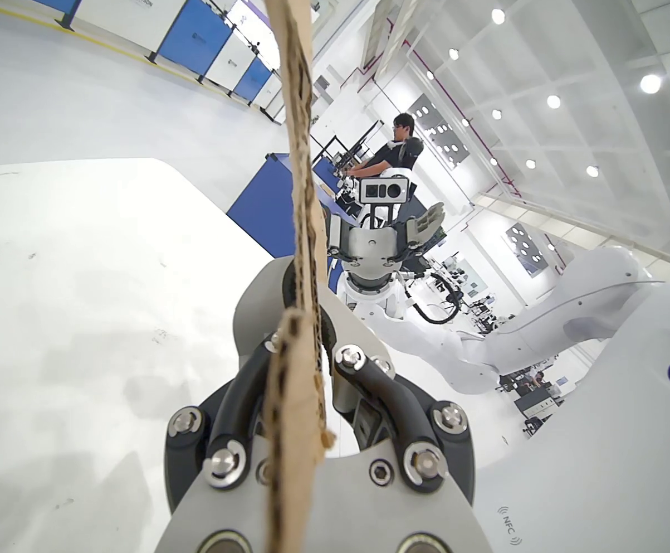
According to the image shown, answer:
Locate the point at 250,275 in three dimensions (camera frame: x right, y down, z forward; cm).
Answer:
(-18.6, -0.2, 57.8)

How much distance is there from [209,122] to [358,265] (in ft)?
14.05

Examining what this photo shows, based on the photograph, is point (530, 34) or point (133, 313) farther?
point (530, 34)

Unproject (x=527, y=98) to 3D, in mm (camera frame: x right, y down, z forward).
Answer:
(3857, -3566, 5299)

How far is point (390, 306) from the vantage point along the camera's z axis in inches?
15.77

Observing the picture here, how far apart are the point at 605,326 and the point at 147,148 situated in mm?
2795

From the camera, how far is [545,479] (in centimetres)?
26.8

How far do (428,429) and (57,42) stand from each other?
398.9 cm

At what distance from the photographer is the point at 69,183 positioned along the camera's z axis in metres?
0.38

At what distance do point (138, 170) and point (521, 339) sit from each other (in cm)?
79.9

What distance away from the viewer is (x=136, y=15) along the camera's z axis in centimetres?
274.2

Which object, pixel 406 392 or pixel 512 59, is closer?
pixel 406 392

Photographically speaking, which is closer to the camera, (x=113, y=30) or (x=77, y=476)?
(x=77, y=476)

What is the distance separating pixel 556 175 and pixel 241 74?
23.066 feet

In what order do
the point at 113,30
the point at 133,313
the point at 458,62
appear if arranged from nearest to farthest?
the point at 133,313
the point at 113,30
the point at 458,62

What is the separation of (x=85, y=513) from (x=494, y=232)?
782.7 cm

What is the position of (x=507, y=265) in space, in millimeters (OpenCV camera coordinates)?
(4232, -283, 6594)

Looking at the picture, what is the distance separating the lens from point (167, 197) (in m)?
0.54

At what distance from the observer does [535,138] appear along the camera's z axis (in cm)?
583.8

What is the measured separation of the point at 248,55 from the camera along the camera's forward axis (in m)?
4.61

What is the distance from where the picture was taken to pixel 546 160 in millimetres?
5981

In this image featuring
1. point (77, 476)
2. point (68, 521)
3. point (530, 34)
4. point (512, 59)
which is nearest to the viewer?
point (68, 521)

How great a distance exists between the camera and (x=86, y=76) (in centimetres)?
211.2
